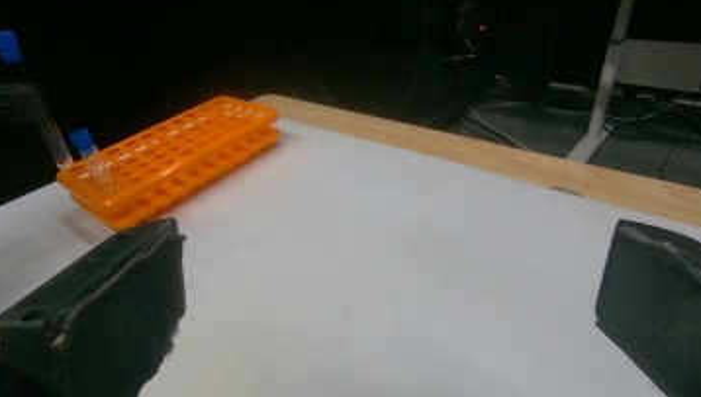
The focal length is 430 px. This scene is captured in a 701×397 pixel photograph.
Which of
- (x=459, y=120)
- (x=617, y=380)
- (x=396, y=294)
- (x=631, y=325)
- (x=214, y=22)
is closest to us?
(x=631, y=325)

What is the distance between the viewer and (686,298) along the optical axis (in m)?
0.07

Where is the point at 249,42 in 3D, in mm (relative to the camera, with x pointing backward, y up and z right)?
(-1508, 552, -356)

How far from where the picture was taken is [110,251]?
0.07 meters

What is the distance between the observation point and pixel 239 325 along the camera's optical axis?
327mm

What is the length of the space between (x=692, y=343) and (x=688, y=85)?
68.35 inches

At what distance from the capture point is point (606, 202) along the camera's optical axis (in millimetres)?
429

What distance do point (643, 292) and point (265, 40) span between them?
1.66m

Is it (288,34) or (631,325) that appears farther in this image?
(288,34)

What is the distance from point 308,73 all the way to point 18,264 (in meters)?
1.45

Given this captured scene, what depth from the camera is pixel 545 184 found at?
46.6 centimetres

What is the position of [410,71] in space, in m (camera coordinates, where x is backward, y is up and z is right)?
(-1.610, 0.476, 0.223)

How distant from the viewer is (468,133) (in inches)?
72.28

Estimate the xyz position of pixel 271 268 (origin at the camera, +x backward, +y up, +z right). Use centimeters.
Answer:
(-37.6, -6.3, -7.1)

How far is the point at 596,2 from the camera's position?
173.2cm

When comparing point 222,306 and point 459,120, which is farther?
point 459,120

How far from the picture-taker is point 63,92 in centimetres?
101.0

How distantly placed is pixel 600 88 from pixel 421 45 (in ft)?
2.13

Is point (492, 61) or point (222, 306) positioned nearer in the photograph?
point (222, 306)

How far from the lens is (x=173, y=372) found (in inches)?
11.73

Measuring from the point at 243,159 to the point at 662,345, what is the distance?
0.50 metres

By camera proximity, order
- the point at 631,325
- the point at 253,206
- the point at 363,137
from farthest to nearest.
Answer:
the point at 363,137 > the point at 253,206 > the point at 631,325

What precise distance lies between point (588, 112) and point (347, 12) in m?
1.14
